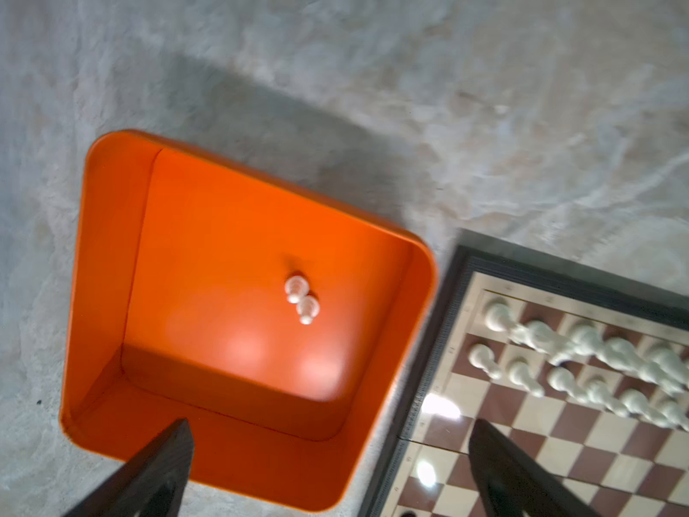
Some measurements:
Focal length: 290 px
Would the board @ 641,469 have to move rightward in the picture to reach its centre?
No.
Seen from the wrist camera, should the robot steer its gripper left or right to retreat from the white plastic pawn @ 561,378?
Left.
